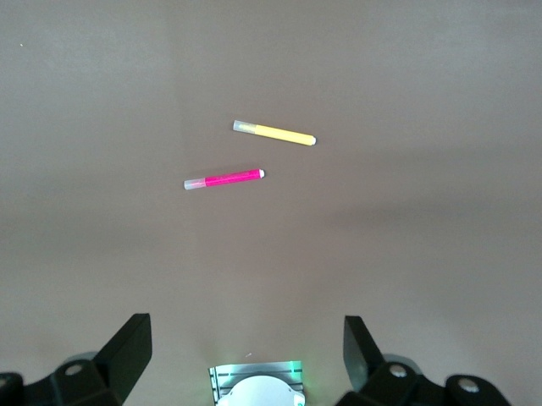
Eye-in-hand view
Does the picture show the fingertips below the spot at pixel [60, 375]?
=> No.
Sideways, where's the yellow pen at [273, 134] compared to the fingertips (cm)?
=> 1.4 centimeters to the right.
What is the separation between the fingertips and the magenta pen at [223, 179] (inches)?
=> It's 16.0 inches.
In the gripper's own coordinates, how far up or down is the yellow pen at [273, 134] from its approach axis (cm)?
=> It's 12.9 centimeters up.
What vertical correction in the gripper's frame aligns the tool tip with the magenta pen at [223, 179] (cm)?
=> You'd move 5.6 centimeters up.
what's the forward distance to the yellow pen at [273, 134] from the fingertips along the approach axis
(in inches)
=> About 14.9 inches.
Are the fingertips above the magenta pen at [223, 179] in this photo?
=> No.
